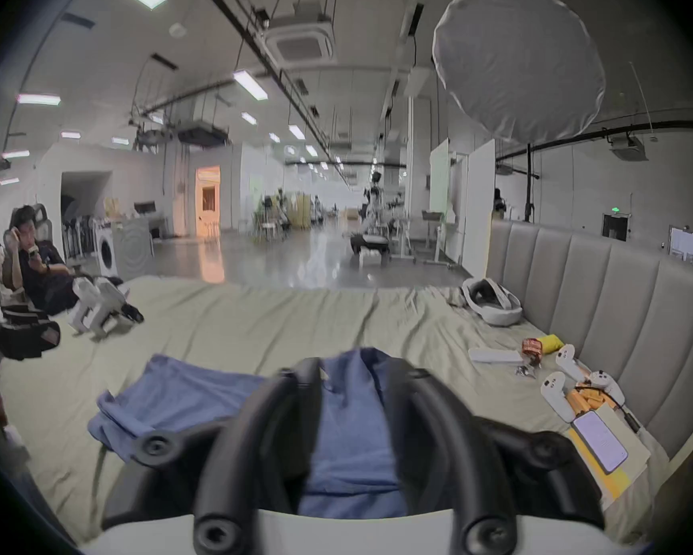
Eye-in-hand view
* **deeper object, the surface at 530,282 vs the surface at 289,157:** The surface at 289,157.
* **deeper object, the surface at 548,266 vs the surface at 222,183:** The surface at 222,183.
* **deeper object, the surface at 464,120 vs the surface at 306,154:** The surface at 306,154.
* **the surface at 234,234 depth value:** 635 cm.
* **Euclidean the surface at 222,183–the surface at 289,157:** 236 cm.
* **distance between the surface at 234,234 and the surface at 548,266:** 720 cm.
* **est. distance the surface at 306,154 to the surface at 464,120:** 506 cm.
